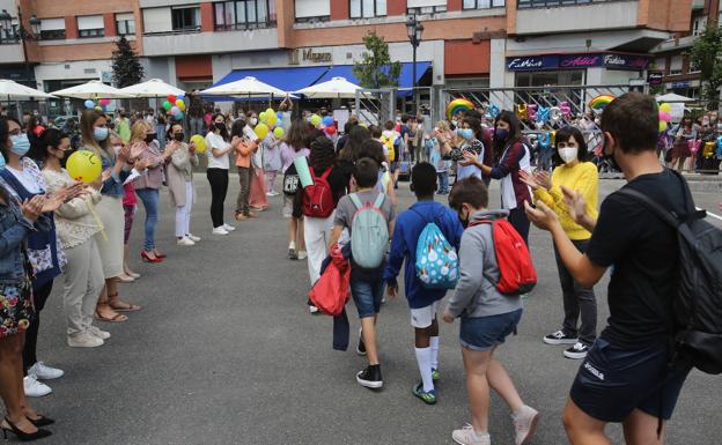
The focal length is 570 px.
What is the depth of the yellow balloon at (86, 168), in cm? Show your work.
Opposite edges: (65, 166), (102, 166)
Physical span: about 28.7 cm
Apparent span = 102 - 65 = 37 px
Distance = focal length * physical span / apparent span = 570 * 28.7 / 37 = 442.1 cm
